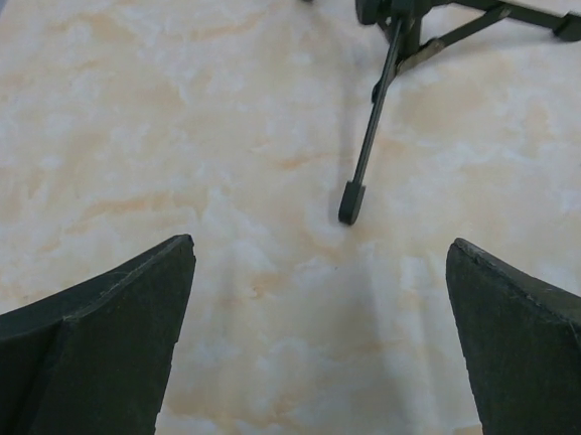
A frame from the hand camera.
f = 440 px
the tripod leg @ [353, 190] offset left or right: 0.019 meters to the right
